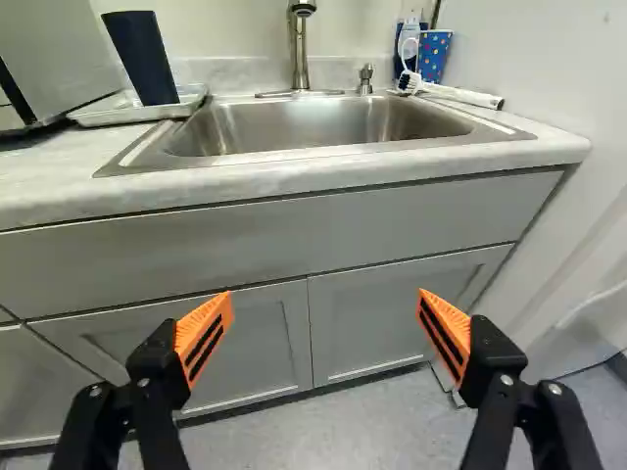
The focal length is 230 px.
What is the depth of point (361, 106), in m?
0.685
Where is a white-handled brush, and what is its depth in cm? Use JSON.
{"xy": [460, 95], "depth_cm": 57.7}
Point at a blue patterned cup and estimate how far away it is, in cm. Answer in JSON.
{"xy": [434, 54], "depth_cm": 62.2}
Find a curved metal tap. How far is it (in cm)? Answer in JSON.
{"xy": [297, 50], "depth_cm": 58.7}
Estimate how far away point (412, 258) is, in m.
0.466
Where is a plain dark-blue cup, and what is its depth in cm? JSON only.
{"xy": [142, 58], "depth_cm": 42.2}
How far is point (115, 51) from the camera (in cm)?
61.1
